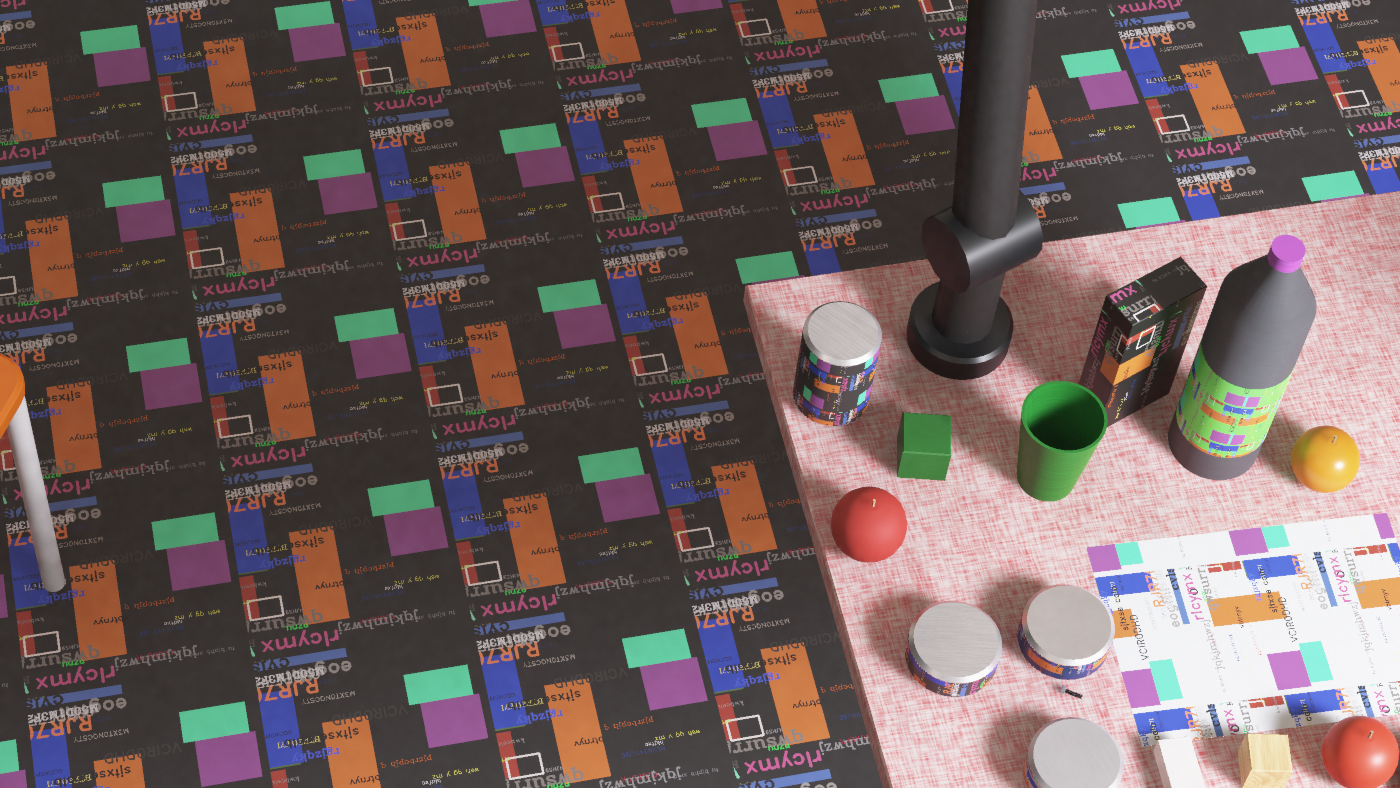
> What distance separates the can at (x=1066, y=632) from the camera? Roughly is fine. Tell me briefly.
About 2.7 metres.
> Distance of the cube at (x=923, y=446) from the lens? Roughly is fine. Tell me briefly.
Depth: 2.8 metres.
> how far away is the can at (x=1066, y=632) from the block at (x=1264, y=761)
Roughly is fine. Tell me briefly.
About 0.2 metres, straight-line.
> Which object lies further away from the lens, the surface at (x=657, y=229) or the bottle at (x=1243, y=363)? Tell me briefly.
The surface at (x=657, y=229), I'd say.
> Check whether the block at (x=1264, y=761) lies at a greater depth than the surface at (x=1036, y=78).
no
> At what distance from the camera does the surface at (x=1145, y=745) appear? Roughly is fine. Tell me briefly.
Maybe 2.6 metres.
